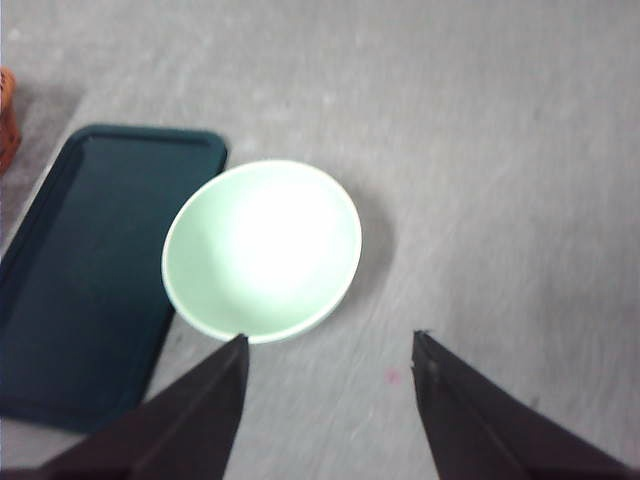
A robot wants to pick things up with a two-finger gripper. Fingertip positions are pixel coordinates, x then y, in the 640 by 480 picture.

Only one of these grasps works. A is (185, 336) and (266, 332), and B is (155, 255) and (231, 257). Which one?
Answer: B

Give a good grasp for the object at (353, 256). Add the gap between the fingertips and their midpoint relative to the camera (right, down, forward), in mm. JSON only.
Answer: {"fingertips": [[161, 244], [229, 252]], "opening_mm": 56, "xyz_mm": [-101, 7, 343]}

